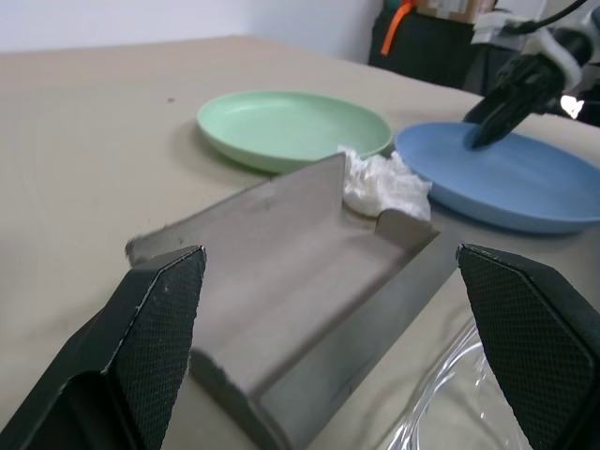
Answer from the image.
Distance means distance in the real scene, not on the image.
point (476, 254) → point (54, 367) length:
93 mm
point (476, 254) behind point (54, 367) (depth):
36 mm
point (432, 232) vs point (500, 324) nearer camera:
Point (500, 324)
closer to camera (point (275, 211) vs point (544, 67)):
Point (275, 211)
